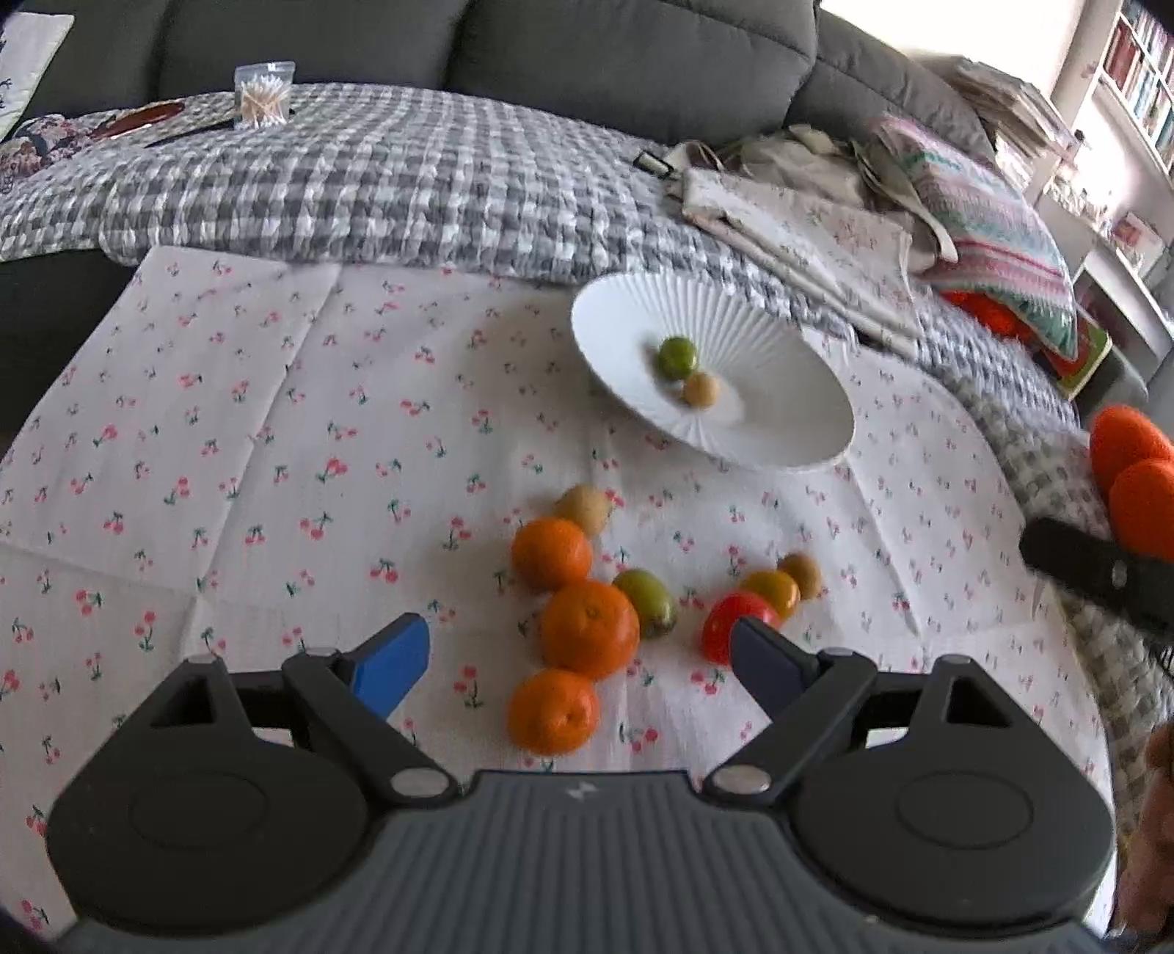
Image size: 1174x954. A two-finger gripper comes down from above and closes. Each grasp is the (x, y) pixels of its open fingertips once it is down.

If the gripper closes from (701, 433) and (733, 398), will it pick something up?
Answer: No

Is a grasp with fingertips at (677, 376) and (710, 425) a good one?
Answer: No

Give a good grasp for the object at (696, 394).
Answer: [[667, 395], [723, 404]]

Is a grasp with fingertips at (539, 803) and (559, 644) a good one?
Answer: Yes

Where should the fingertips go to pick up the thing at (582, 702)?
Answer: [[493, 679], [603, 760]]

